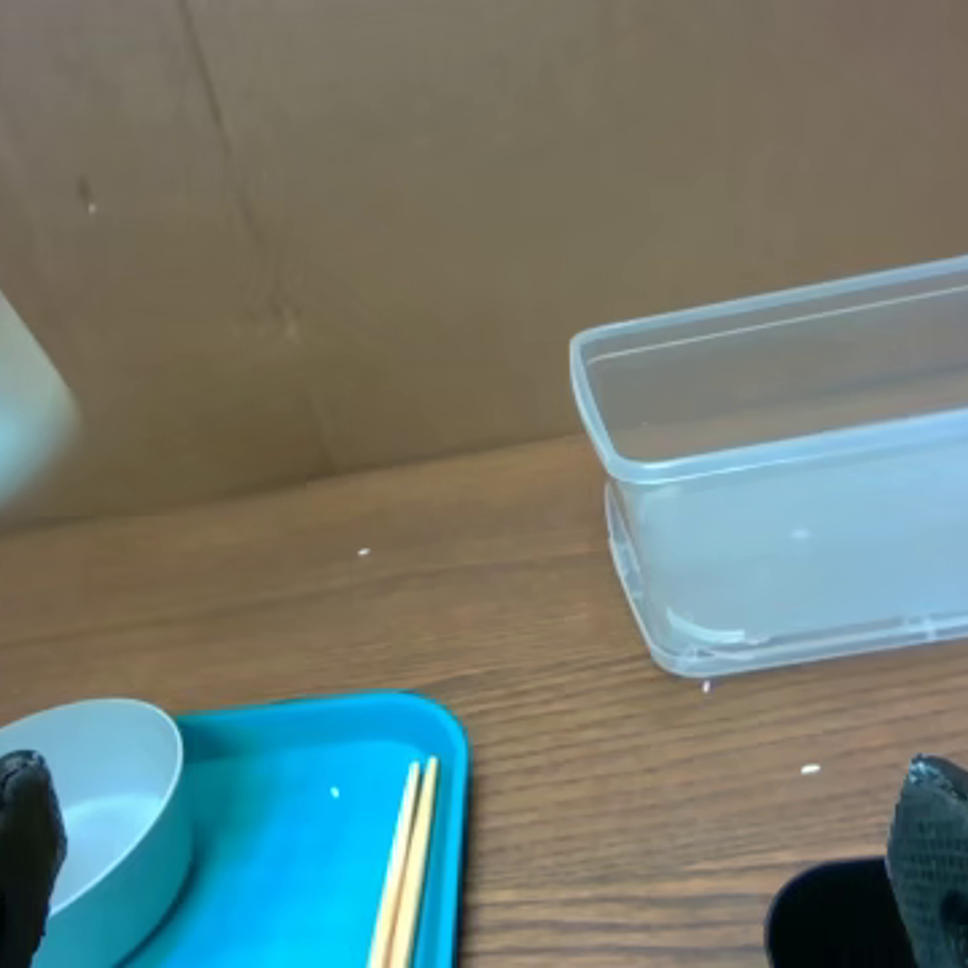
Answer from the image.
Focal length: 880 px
* **the white bowl at (111, 748) along-axis offset from the gripper tips:** 0.212 m
* **distance from fingertips to the chopstick at (404, 883):** 0.233 m
* **the white bowl at (111, 748) lateral side relative to the gripper:** Left
